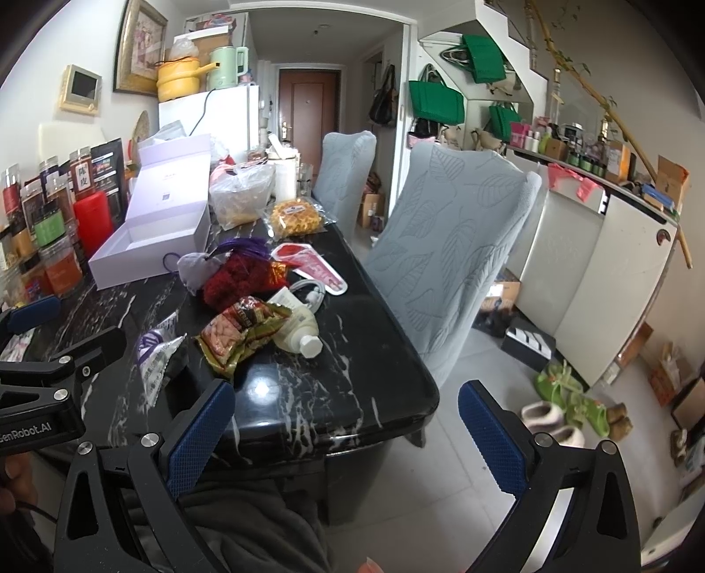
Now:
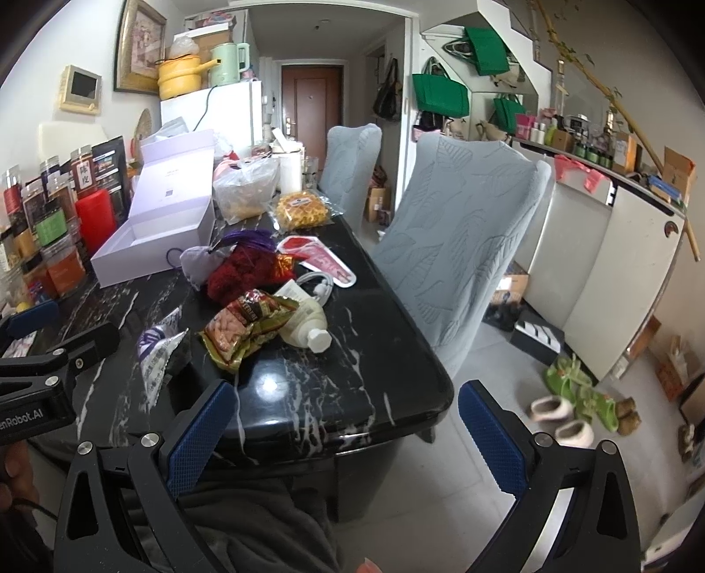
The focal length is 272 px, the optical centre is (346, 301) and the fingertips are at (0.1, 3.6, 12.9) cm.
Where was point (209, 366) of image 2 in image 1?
[205, 369]
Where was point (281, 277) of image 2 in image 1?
[275, 284]
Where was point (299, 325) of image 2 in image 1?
[292, 332]
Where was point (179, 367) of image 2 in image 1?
[177, 370]
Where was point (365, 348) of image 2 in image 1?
[354, 354]
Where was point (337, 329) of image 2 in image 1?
[328, 336]
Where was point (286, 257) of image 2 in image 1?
[280, 264]
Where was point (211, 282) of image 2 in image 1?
[207, 288]
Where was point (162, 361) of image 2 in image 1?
[161, 364]
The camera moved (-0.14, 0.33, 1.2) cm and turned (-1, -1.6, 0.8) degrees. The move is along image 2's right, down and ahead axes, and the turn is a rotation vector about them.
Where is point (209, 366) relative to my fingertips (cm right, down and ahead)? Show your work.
Same point in image 1: (205, 369)
Lens distortion: too large to triangulate
Depth by eye ≈ 23.2 cm
Right of the camera ≈ -13.2 cm
Down from the camera ≈ 6.2 cm
Offset = (right, down, depth) - fingertips = (-13.2, 6.2, 23.2) - (0.1, 3.6, 12.9) = (-13.3, 2.6, 10.3) cm
Would closing now pinch that exact spot? no
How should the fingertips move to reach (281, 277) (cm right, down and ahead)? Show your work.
Same point in image 1: (275, 284)
Lens distortion: small
Without the rotation = (275, 284) rotated by (1, 1.6, -0.8) degrees = (283, 280)
Disparity in y = 280 - 277 = 3 px, too small to triangulate
Depth by eye ≈ 32.2 cm
Right of the camera = (x - centre x) · depth / focal length = (281 - 346) · 32.2 / 272 = -7.7 cm
Down from the camera = (y - centre y) · depth / focal length = (277 - 301) · 32.2 / 272 = -2.8 cm
Offset = (right, down, depth) - fingertips = (-7.7, -2.8, 32.2) - (0.1, 3.6, 12.9) = (-7.8, -6.4, 19.3) cm
Would closing now pinch that exact spot? no
